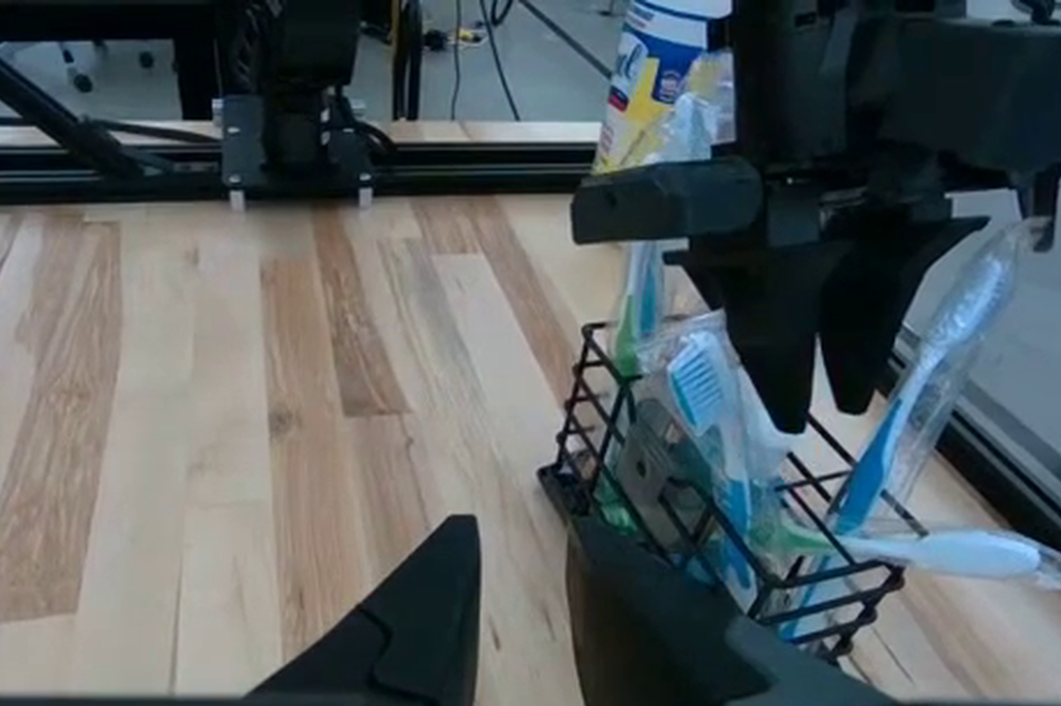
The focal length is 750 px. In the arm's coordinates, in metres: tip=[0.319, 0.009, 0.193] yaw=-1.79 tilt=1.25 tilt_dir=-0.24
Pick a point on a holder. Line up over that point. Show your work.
Holder: at (706, 531)
Where the gripper would land: below the image
Offset right in the image: about 0.094 m
Offset up in the image: about 0.119 m
Image right, in the arm's axes = (cos(yaw), sin(yaw)) = (cos(-1.79), sin(-1.79)) = (-0.217, -0.976)
Image up, in the arm's axes = (-sin(yaw), cos(yaw)) = (0.976, -0.217)
Move = offset right * image right + offset up * image up = 0.094 * (-0.217, -0.976) + 0.119 * (0.976, -0.217) = (0.096, -0.118) m
Goal = tip + move = (0.319, 0.009) + (0.096, -0.118) = (0.415, -0.109) m
Distance to move = sqrt(0.096^2 + (-0.118)^2) = 0.152 m
Lined up before moving (within 0.02 m)? 0.152 >= 0.02, so no
